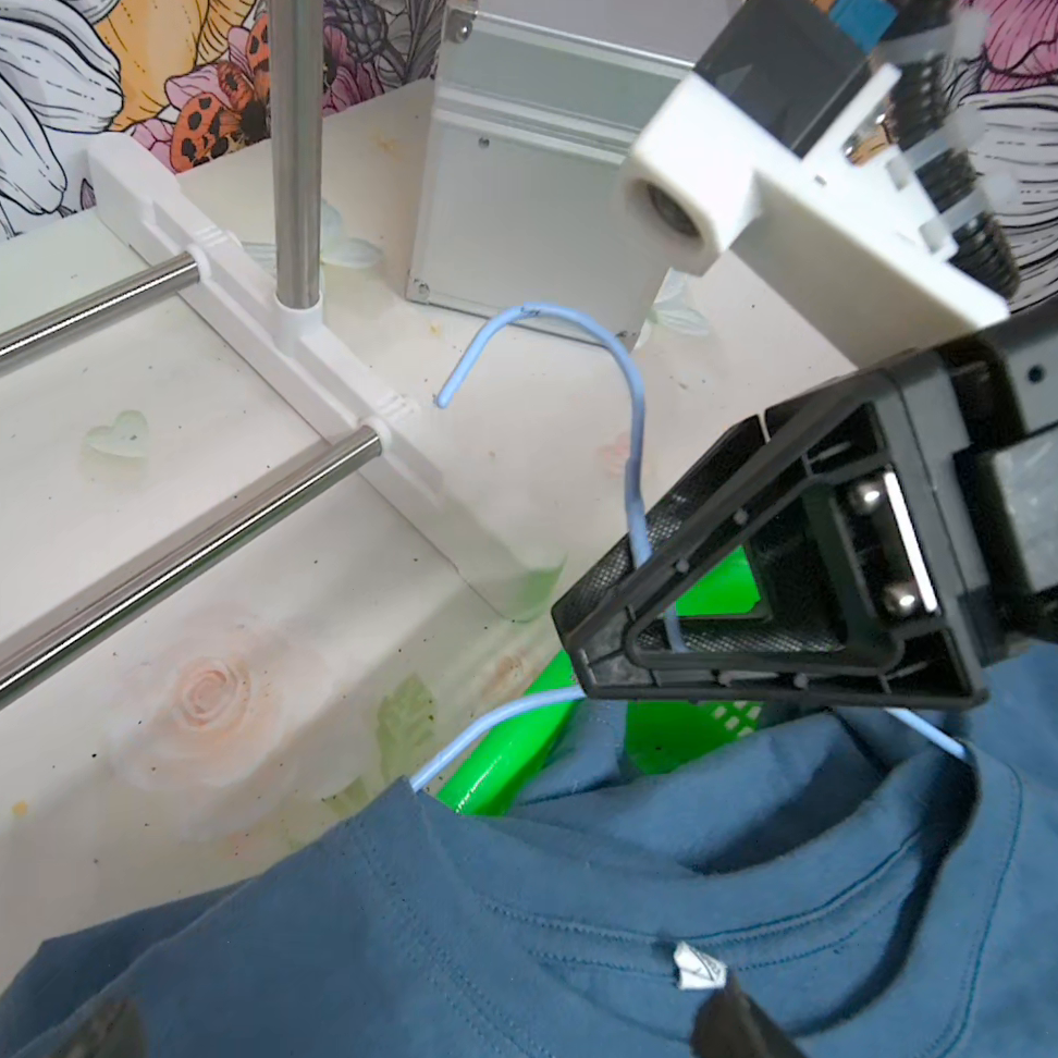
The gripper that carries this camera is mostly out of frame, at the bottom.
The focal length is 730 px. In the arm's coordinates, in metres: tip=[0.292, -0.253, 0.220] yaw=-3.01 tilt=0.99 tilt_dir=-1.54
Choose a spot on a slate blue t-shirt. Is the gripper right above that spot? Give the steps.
Slate blue t-shirt: pixel (1009, 933)
Going straight down, the gripper lands at: (380, 1049)
Gap right in the picture ≈ 0.190 m
Gap up in the picture ≈ 0.027 m
Picture right, in the arm's axes = (cos(yaw), sin(yaw)) = (cos(-3.01), sin(-3.01)) = (-0.991, -0.131)
Picture up, in the arm's axes = (-sin(yaw), cos(yaw)) = (0.131, -0.991)
Move = gap right × picture right + gap up × picture up = 0.190 × (-0.991, -0.131) + 0.027 × (0.131, -0.991) = (-0.185, -0.052) m
Target = tip + move = (0.292, -0.253) + (-0.185, -0.052) = (0.107, -0.305) m
Distance to move = √((-0.185)² + (-0.052)²) = 0.192 m
Lined up (within 0.02 m)? 0.192 ≥ 0.02, so no
